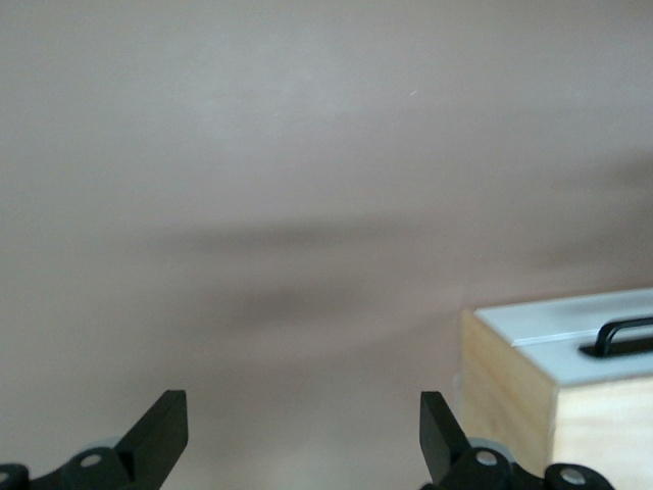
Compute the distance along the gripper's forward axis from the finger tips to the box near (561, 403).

0.20 m along the approach axis.

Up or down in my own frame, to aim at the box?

I'd say down.

